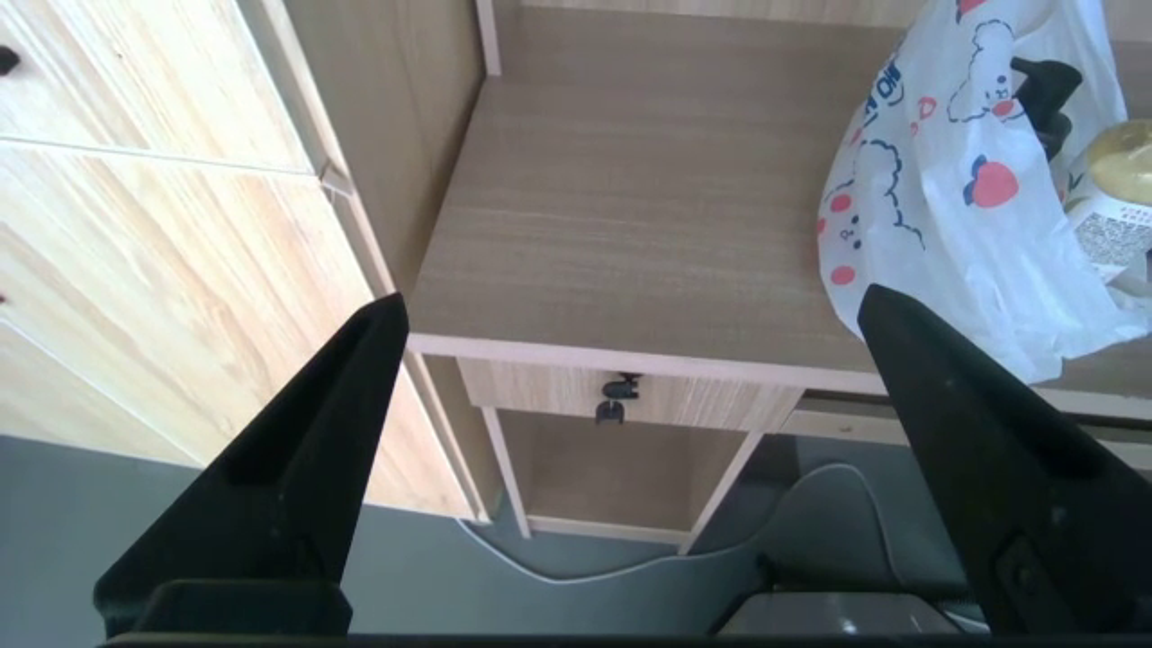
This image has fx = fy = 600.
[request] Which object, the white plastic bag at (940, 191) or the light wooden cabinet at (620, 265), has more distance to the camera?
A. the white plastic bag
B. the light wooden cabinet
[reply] B
